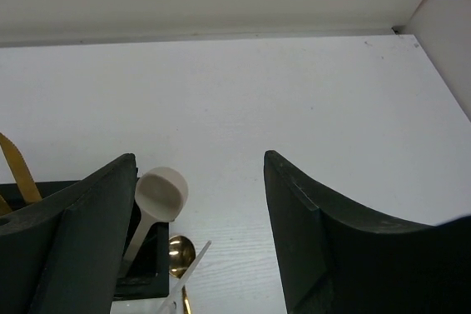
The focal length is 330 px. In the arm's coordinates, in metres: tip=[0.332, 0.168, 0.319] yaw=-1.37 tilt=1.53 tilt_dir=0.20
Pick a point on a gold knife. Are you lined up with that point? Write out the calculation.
Gold knife: at (25, 182)
Spot straight below the gripper: (201, 285)
Gap right in the picture ≈ -0.159 m
Gap up in the picture ≈ 0.057 m
Picture right, in the arm's axes = (cos(yaw), sin(yaw)) = (cos(-1.37), sin(-1.37)) = (0.199, -0.980)
Picture up, in the arm's axes = (-sin(yaw), cos(yaw)) = (0.980, 0.199)
Move = gap right × picture right + gap up × picture up = -0.159 × (0.199, -0.980) + 0.057 × (0.980, 0.199) = (0.024, 0.167) m
Goal = tip + move = (0.332, 0.168) + (0.024, 0.167) = (0.356, 0.335) m
Length of the move = √(0.024² + 0.167²) = 0.169 m
Lined up (within 0.02 m)? 0.169 ≥ 0.02, so no
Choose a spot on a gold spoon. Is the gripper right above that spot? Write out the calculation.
Gold spoon: at (182, 253)
Spot straight below the gripper: (201, 285)
Gap right in the picture ≈ -0.023 m
Gap up in the picture ≈ 0.033 m
Picture right, in the arm's axes = (cos(yaw), sin(yaw)) = (cos(-1.37), sin(-1.37)) = (0.199, -0.980)
Picture up, in the arm's axes = (-sin(yaw), cos(yaw)) = (0.980, 0.199)
Move = gap right × picture right + gap up × picture up = -0.023 × (0.199, -0.980) + 0.033 × (0.980, 0.199) = (0.028, 0.029) m
Goal = tip + move = (0.332, 0.168) + (0.028, 0.029) = (0.360, 0.197) m
Length of the move = √(0.028² + 0.029²) = 0.040 m
Lined up (within 0.02 m)? 0.040 ≥ 0.02, so no
